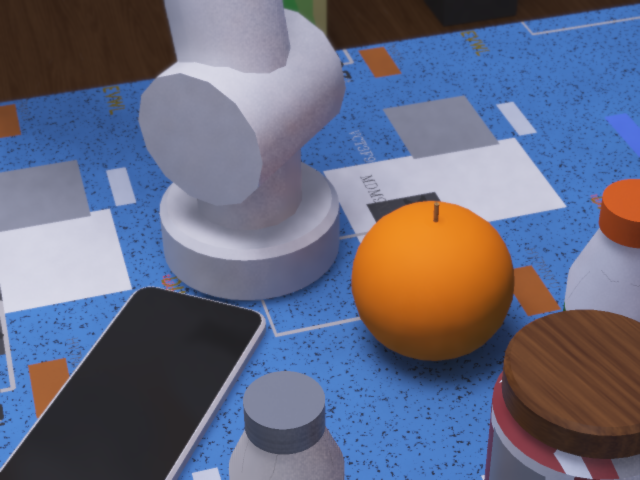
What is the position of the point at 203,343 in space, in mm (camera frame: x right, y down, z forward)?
(-59, 52, 652)

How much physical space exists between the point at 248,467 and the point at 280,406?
0.03 meters

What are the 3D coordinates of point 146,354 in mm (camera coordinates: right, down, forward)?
(-87, 57, 646)

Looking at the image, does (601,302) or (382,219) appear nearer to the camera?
(601,302)

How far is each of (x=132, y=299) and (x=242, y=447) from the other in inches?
8.51

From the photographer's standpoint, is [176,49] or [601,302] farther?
[176,49]

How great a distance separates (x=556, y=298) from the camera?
27.13 inches

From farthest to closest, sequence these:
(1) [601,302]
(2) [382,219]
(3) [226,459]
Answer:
(2) [382,219], (3) [226,459], (1) [601,302]

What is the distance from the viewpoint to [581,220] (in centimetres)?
74.4

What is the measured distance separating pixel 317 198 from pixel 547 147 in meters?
0.18

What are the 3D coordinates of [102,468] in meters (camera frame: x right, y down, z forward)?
(-0.099, 0.104, 0.586)

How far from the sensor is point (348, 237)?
0.73 metres

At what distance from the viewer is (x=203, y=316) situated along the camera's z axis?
66.8 cm

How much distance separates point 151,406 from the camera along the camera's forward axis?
0.62 metres

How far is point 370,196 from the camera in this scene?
0.77m

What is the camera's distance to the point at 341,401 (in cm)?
63.0

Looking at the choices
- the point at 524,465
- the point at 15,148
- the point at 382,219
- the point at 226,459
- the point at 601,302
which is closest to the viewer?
the point at 524,465

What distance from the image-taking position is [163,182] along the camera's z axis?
30.64 inches

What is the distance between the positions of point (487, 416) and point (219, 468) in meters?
0.13

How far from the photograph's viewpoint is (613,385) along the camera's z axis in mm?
436

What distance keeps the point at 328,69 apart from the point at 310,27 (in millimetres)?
24

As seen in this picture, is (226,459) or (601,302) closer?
(601,302)

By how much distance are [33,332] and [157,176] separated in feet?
0.49
